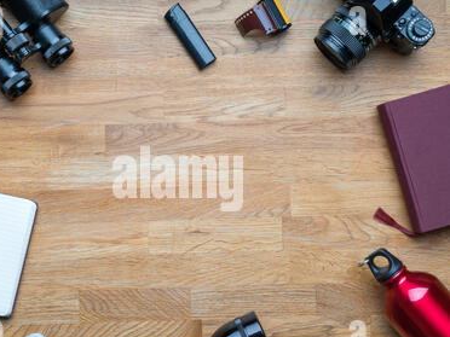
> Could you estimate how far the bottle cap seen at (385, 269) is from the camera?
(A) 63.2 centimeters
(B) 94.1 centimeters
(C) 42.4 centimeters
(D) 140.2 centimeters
(B) 94.1 centimeters
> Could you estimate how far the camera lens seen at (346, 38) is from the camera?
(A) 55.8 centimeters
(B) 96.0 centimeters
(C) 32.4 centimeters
(B) 96.0 centimeters
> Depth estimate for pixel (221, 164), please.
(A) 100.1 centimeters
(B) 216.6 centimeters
(A) 100.1 centimeters
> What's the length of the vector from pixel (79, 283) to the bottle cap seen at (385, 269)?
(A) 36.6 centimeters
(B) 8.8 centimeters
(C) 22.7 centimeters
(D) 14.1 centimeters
(A) 36.6 centimeters
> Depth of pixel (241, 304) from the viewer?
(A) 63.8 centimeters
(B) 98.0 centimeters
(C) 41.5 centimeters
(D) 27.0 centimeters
(B) 98.0 centimeters
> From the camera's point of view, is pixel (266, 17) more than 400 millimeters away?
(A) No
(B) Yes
(B) Yes
